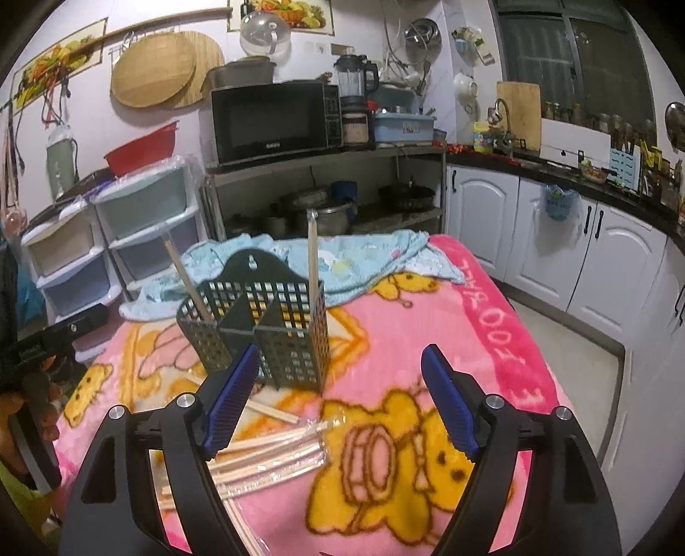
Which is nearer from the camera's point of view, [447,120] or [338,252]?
[338,252]

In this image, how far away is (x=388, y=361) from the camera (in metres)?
0.337

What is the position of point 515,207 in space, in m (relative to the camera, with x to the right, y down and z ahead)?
(0.846, -0.354, 1.027)

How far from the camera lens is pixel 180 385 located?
31.2 centimetres

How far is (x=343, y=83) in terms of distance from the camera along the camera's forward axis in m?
0.855

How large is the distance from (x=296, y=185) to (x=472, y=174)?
906 mm

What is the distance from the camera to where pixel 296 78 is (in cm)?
98.8

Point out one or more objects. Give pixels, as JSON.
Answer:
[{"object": "caddy", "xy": [266, 325]}]

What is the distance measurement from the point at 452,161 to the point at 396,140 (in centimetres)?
36.3

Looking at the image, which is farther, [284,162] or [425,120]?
[425,120]

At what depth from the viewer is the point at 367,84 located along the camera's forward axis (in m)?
0.865

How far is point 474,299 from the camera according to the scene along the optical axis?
0.418 meters

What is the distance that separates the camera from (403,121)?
105.6 centimetres

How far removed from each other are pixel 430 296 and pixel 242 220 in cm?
88.7

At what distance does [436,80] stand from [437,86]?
4.8cm

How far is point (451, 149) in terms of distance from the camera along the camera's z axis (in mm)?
1185

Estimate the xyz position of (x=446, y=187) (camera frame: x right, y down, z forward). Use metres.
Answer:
(0.595, -0.521, 1.317)

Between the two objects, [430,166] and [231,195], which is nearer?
[231,195]
